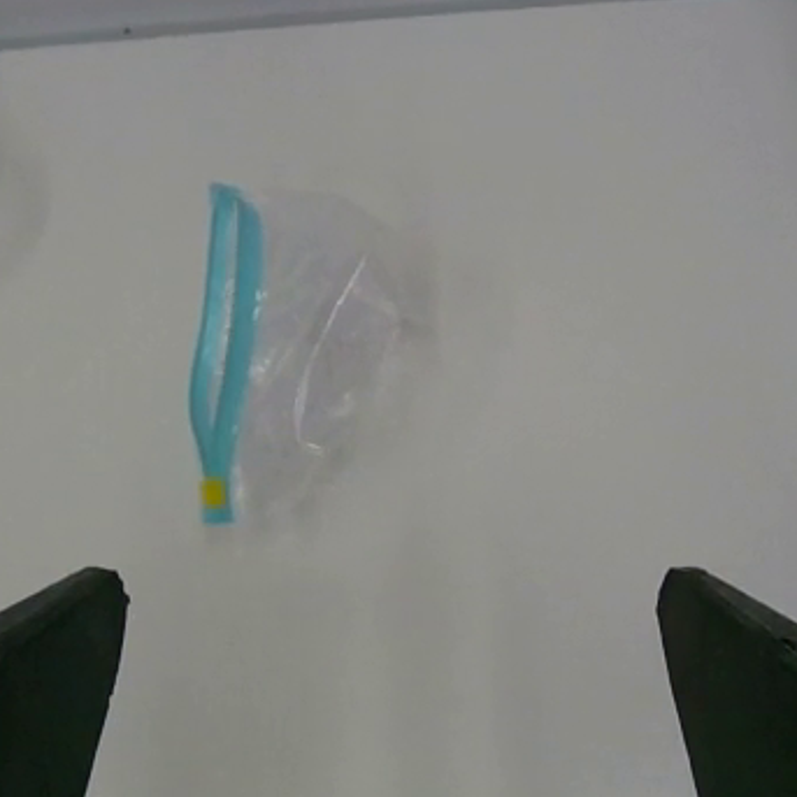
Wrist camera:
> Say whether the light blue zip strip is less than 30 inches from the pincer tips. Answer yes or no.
yes
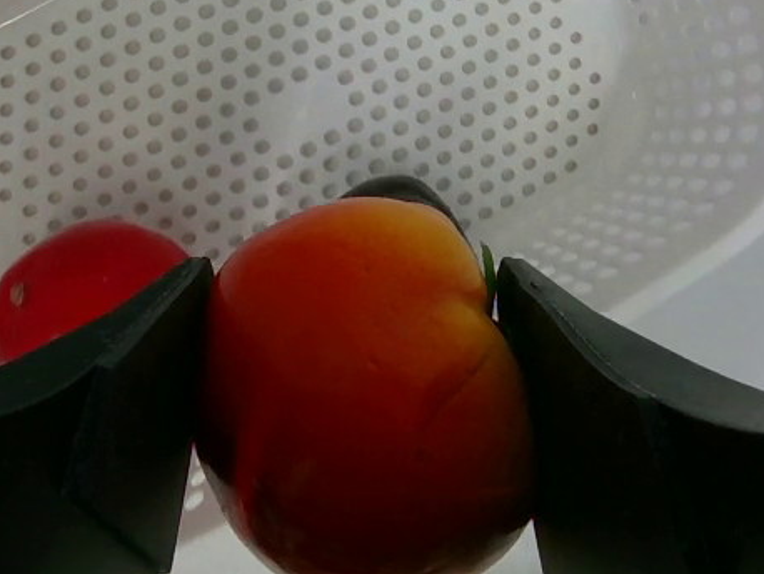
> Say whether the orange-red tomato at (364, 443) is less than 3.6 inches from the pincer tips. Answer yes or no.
yes
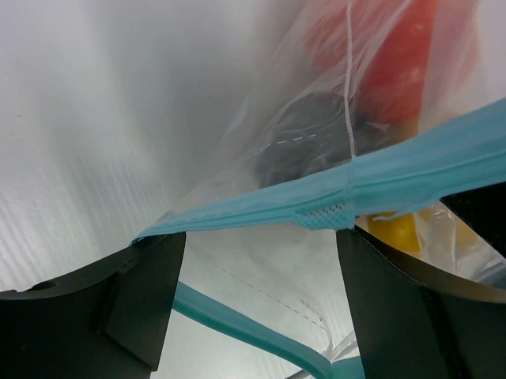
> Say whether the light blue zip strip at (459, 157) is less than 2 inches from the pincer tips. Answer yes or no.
no
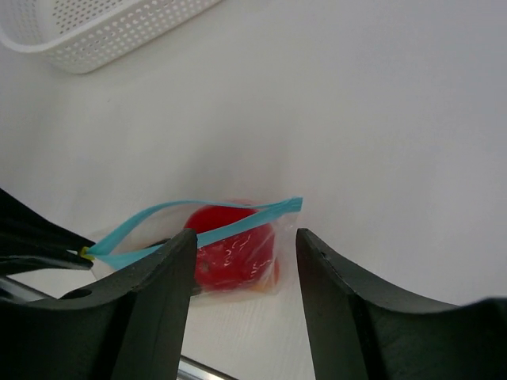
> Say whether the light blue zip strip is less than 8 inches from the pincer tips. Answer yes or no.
yes
